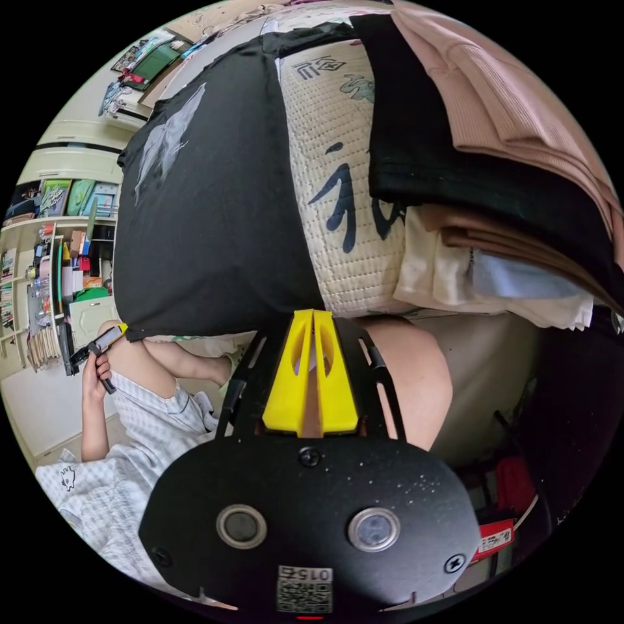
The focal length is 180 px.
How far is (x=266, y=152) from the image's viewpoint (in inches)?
5.23

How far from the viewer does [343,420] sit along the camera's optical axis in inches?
2.29

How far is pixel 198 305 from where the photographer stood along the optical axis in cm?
20.2

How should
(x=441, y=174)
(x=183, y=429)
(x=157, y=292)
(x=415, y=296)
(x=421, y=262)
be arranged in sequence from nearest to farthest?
(x=441, y=174), (x=421, y=262), (x=415, y=296), (x=157, y=292), (x=183, y=429)

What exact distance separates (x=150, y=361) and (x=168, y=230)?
15.77 inches

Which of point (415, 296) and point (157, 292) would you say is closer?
point (415, 296)

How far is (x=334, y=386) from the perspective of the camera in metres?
0.070

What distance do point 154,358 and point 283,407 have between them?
570 mm

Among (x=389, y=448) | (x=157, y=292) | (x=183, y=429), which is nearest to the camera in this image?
(x=389, y=448)

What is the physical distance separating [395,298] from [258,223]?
14.3cm

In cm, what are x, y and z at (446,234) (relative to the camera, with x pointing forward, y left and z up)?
(8.9, -8.6, 5.1)

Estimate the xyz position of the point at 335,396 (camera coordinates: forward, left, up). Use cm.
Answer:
(6.7, -1.0, -3.2)

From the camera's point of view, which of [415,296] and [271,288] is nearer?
[415,296]

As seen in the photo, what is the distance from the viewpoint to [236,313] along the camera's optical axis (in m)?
0.197

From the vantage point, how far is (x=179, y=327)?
246 mm

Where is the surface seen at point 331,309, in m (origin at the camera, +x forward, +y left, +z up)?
(0.188, -0.022, 0.006)

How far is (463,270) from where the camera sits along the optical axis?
4.07 inches

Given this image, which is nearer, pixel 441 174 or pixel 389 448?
pixel 389 448

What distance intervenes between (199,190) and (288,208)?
12.3cm

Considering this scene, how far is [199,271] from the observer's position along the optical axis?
0.178 metres

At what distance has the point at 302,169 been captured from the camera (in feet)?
0.463

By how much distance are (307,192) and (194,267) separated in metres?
0.146
